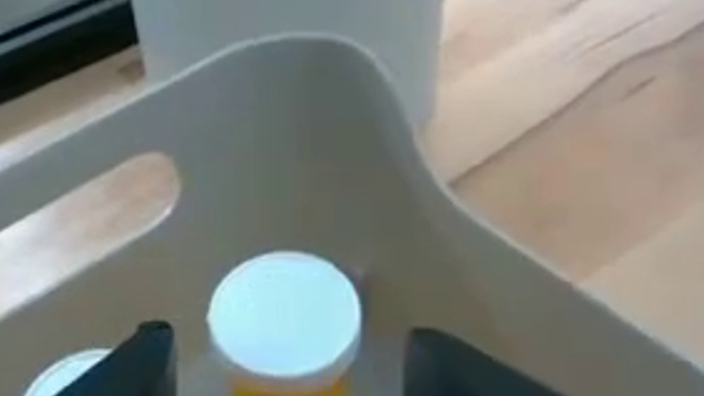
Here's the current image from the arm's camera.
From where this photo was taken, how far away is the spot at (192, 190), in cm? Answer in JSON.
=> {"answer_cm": 17.3}
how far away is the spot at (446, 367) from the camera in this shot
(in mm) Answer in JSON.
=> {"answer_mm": 93}
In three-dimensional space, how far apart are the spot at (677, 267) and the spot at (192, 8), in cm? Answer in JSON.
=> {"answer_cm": 15.0}
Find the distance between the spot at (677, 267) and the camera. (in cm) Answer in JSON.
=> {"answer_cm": 23.5}
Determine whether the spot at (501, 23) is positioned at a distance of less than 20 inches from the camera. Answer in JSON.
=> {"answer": true}
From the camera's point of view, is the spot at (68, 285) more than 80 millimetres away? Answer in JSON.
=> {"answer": true}
